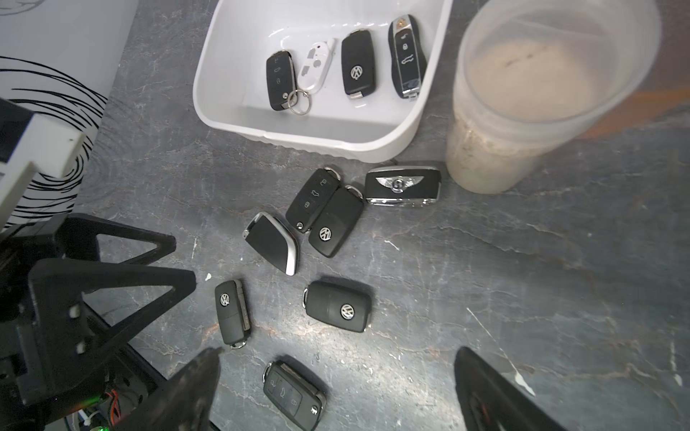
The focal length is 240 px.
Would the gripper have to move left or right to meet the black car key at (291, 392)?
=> left
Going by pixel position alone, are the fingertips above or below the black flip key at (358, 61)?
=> below
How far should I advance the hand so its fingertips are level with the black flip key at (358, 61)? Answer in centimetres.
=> 22.3
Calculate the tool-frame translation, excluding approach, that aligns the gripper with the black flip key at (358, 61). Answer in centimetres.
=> 1.8 to the right and 10.8 up
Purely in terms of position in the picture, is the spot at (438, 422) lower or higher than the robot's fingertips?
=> lower
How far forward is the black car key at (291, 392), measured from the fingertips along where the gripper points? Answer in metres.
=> 0.072
